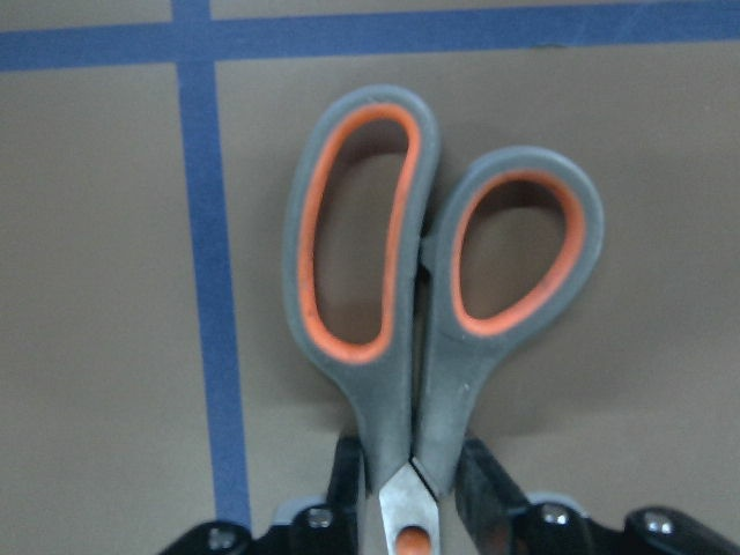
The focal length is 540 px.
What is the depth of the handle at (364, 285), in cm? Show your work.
Physical size: about 3.5 cm
Edge pixels: (283, 277), (413, 290)
Size in the image = sqrt((413 - 283)^2 + (290 - 277)^2) = 131 px
Distance from the camera = focal length * physical size / size in the image = 540 * 3.5 / 131 = 14.4 cm
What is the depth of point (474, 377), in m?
0.136
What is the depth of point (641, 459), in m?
0.151
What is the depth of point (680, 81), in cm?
13.7
